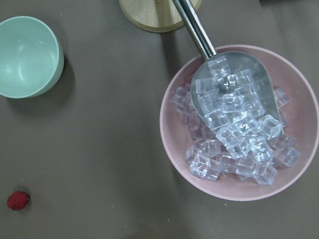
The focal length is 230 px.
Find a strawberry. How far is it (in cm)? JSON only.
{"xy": [18, 200], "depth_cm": 38.5}
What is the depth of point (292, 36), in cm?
38.7
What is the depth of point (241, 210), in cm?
37.7
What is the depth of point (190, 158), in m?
0.333
